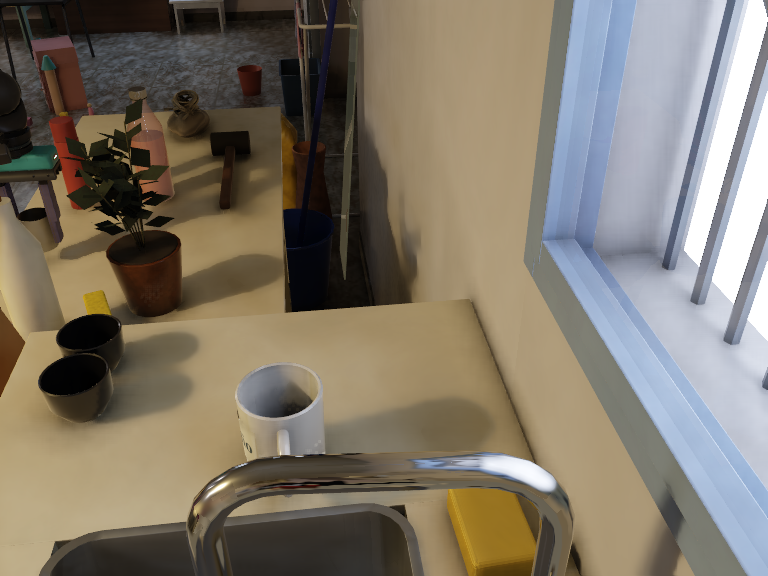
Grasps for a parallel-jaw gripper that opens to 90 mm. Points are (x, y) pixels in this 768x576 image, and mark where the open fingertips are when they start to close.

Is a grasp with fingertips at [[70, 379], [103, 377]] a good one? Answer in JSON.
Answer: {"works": false, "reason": "too_narrow"}

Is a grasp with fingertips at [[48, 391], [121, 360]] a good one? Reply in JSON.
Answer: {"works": false, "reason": "finger_hits_object"}

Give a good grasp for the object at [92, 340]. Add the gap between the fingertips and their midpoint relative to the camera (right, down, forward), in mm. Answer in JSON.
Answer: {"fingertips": [[53, 357], [122, 366]], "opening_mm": 86, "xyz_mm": [-341, 85, 833]}

